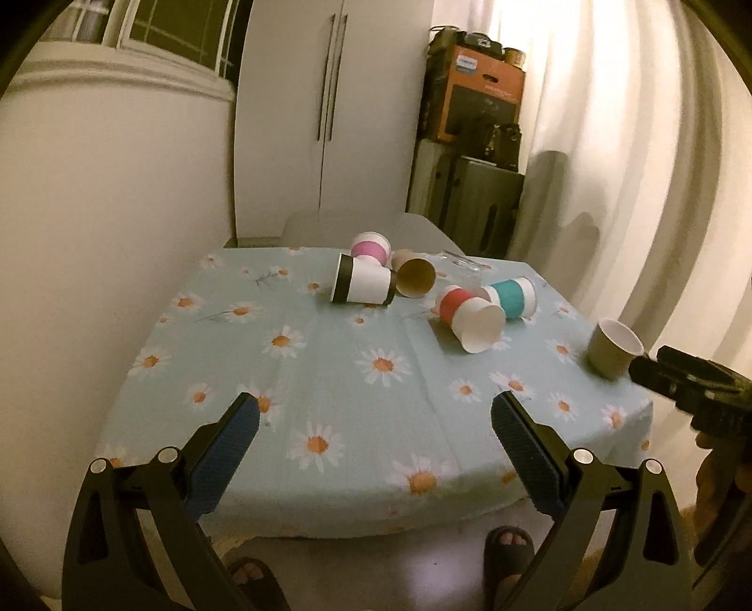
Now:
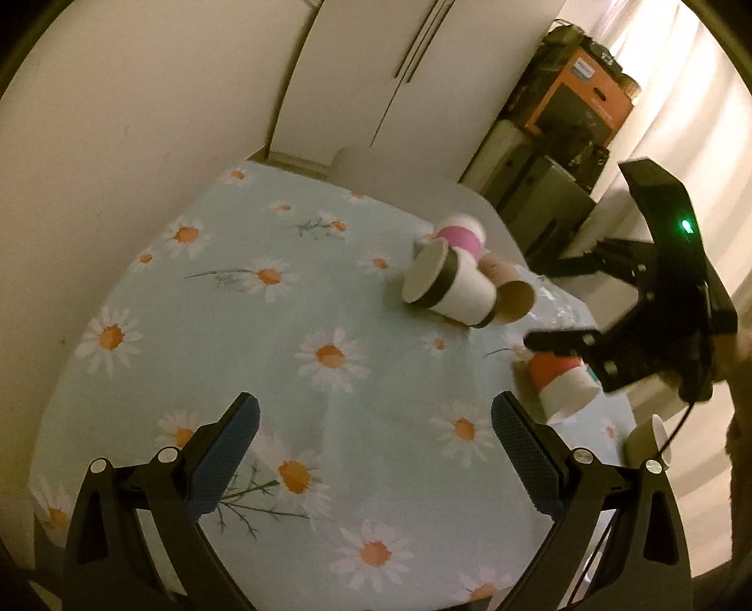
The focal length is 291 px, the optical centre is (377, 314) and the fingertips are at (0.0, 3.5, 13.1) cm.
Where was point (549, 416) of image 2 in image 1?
[466, 345]
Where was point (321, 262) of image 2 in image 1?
[273, 295]
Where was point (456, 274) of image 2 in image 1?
[352, 271]
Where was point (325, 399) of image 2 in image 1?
[278, 362]
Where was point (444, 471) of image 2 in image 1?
[368, 390]
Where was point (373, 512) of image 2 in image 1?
[315, 418]
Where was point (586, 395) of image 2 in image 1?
[486, 315]
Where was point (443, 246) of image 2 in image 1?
[339, 257]
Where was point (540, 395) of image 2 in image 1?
[453, 332]
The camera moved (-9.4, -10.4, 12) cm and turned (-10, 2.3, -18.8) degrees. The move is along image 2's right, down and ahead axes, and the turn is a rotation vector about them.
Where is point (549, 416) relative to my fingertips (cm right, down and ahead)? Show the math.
In image 1: (466, 345)
Lens distortion: too large to triangulate
Depth by eye ≈ 25.7 cm
Right of the camera ≈ 18.2 cm
Down from the camera ≈ 10.8 cm
Offset = (right, down, depth) - fingertips = (18.2, 10.8, 25.7) - (0.0, 3.5, 13.1) = (18.2, 7.3, 12.6) cm
If I closed now, would that point be between the fingertips? no
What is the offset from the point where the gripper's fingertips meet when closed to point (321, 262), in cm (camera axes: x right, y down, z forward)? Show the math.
In image 1: (273, 295)
Lens distortion: small
With the camera's turn undone = (273, 295) rotated by (10, -2.3, 18.8) degrees = (277, 206)
Shift in y = 206 - 262 = -56 px
Pixels from centre = 206 - 314 = -108 px
Depth = (focal length × move down - pixels from centre × move ahead) / shift = (291 × (-10.4) - (-108) × 12) / (-56) = (-3026.4 - (-1296)) / (-56) = -1730.4 / (-56) = 30.9 cm
Right of the camera ≈ -6.1 cm
Down from the camera ≈ -5.7 cm
Offset = (right, down, depth) - fingertips = (-6.1, -5.7, 30.9) - (0.0, 3.5, 13.1) = (-6.1, -9.2, 17.8) cm
If I closed now, would that point be between the fingertips? no
